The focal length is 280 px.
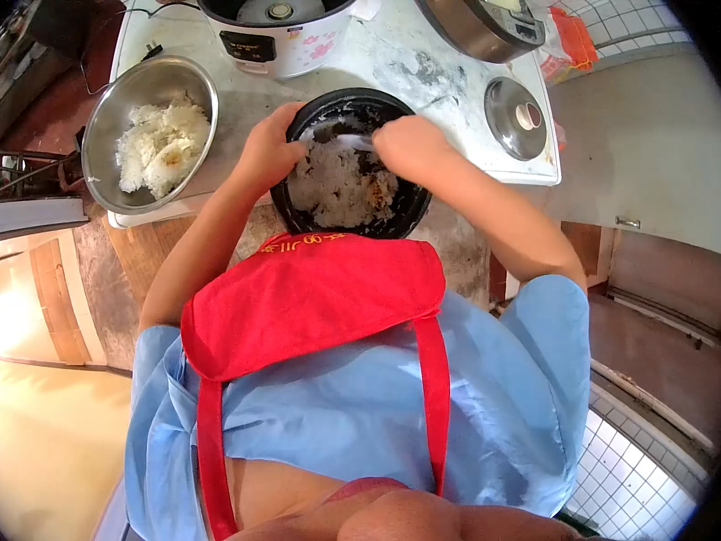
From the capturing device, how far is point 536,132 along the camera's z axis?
1.635 ft

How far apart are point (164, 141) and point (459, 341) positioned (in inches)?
20.27

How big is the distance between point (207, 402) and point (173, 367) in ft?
0.176

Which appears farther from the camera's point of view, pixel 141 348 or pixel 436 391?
pixel 141 348

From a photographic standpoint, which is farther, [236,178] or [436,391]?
[236,178]

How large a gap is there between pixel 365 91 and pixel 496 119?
0.355 m

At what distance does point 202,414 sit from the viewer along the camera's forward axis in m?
0.144

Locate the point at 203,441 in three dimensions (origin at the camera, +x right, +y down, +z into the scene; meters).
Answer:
(-0.100, 0.112, 0.132)

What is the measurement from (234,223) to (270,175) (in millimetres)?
70

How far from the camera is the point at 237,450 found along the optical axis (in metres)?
0.137

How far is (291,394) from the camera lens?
0.166 meters

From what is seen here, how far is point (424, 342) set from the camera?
17.4 cm

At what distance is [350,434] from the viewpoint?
0.136 meters

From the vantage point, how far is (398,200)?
1.483 feet

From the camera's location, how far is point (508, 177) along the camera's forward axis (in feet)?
1.773

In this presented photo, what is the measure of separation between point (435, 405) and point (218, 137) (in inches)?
19.40

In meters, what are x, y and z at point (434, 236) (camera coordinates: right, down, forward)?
(0.391, -0.176, 1.412)

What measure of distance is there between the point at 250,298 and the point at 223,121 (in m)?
0.366

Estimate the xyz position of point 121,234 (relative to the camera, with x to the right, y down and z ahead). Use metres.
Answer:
(-1.225, -0.197, 1.025)

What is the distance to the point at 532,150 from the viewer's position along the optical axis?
52.3 cm
